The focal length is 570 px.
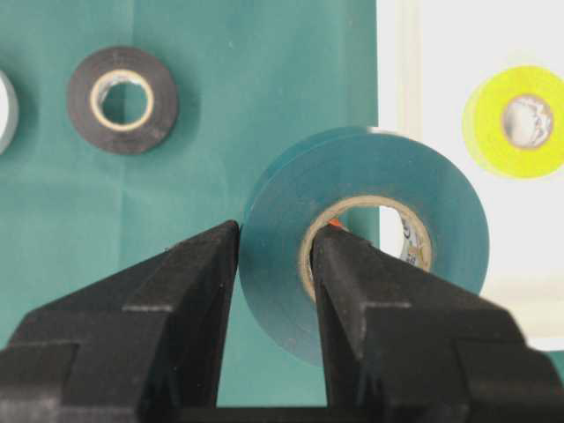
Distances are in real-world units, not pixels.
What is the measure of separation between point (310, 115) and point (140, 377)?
0.31 meters

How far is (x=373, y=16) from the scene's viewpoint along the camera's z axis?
1.231 ft

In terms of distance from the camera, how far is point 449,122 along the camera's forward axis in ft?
1.26

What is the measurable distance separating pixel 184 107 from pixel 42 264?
0.13m

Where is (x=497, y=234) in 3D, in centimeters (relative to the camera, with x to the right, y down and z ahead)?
(14.8, 1.0, 38.8)

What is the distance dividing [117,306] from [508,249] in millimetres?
349

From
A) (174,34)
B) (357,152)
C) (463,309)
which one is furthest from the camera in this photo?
(174,34)

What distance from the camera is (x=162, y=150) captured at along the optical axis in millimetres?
366

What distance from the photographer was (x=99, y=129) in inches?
13.52

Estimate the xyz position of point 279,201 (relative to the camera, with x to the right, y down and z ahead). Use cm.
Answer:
(0.0, -0.5, 14.4)

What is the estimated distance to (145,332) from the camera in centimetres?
8.5

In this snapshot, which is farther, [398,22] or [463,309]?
[398,22]

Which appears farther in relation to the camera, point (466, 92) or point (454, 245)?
point (466, 92)

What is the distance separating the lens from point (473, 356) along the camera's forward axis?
7.8 cm

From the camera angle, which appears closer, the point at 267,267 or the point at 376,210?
the point at 267,267

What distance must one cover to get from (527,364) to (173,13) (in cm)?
33.7

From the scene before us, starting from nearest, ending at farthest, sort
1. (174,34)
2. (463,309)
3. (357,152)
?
(463,309)
(357,152)
(174,34)

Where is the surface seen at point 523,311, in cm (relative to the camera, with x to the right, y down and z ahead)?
(16.7, 6.3, 39.1)

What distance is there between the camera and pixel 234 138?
37.1 cm

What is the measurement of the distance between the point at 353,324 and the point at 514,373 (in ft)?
0.10

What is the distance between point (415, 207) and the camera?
148 millimetres

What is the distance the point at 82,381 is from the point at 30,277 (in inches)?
12.23

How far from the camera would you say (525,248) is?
1.281ft
